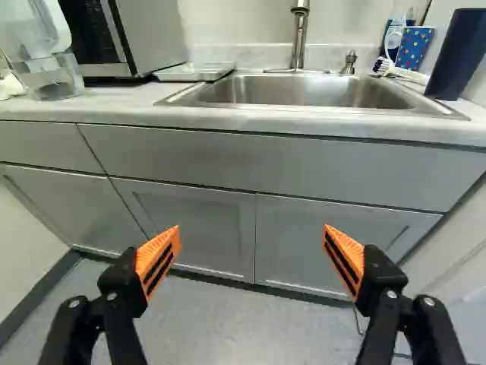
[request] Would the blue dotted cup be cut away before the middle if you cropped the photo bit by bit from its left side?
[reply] No
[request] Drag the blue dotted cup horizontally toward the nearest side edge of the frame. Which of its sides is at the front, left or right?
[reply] Right
